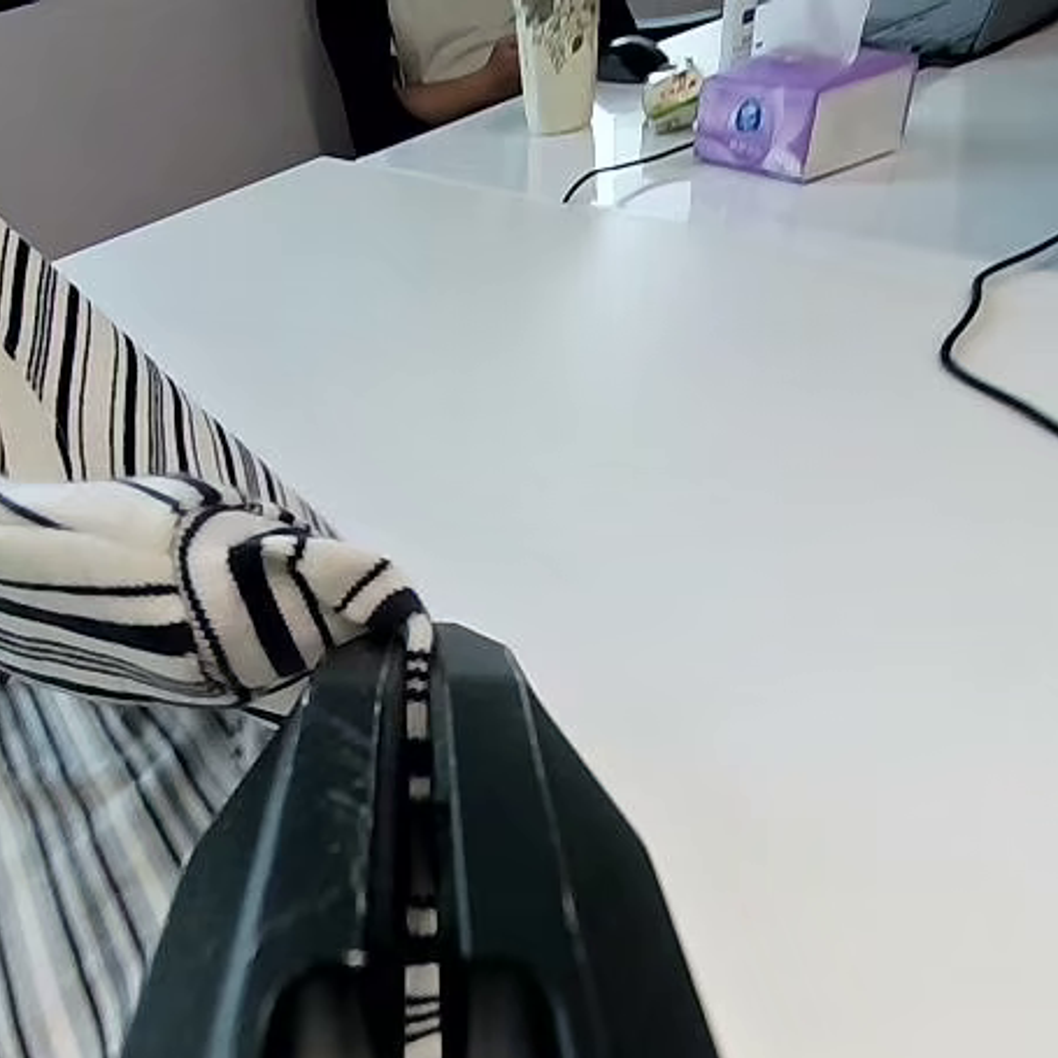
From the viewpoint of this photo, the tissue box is 0.531 metres away.
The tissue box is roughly 0.094 metres across.
